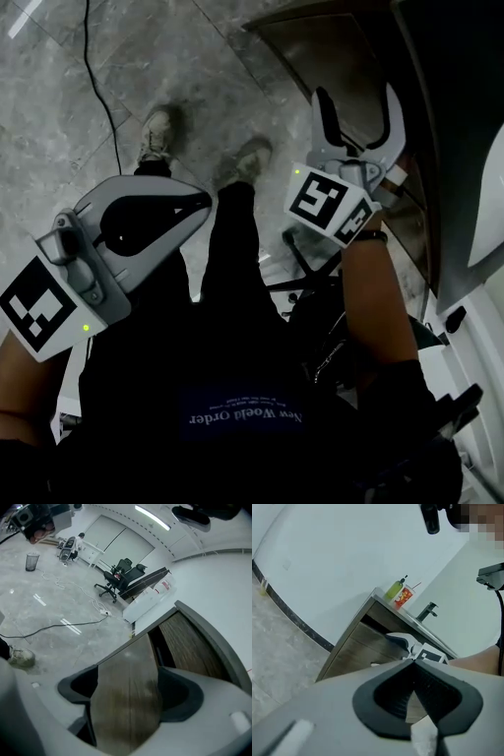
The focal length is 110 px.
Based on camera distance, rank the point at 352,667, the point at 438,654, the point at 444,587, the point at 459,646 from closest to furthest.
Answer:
the point at 438,654 → the point at 352,667 → the point at 444,587 → the point at 459,646

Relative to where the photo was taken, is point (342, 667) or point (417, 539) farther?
point (417, 539)

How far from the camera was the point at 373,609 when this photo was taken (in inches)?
12.69

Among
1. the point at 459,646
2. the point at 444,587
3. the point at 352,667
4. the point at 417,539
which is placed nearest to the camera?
the point at 352,667

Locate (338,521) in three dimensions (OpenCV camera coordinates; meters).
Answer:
(-0.385, -0.807, 0.604)

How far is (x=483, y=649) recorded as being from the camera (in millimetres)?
1225

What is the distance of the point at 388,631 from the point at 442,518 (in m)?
1.084

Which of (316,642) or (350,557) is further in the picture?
(316,642)

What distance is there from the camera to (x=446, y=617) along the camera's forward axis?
1.020m

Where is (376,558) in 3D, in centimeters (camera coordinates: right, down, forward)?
(-4.2, -53.1, 71.8)

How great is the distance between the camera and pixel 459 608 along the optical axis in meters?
0.973

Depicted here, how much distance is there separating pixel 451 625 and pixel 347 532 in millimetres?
1398

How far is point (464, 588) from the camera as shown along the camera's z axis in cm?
87.3

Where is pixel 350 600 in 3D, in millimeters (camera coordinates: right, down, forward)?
(-223, -232, 857)

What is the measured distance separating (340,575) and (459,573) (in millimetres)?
1172

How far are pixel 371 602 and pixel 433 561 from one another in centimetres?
76.1

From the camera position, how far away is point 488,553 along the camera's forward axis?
641mm

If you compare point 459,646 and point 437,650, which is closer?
point 437,650

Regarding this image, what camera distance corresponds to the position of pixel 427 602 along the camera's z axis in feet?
3.146

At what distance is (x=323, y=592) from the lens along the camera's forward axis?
0.843 meters

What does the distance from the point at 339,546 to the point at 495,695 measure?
3.332 ft

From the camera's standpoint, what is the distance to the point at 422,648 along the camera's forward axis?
23.5 cm

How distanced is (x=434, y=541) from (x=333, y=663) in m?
1.063
